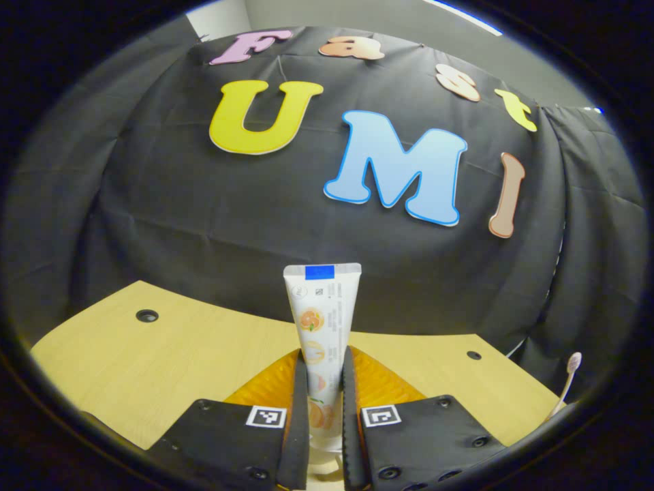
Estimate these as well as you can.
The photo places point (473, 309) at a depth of 56.4 centimeters.
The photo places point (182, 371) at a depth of 23.5 centimeters.
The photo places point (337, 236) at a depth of 52.6 centimeters.
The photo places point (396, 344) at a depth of 51.3 centimeters.
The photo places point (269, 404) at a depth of 6.2 centimeters.
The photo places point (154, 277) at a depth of 50.0 centimeters.
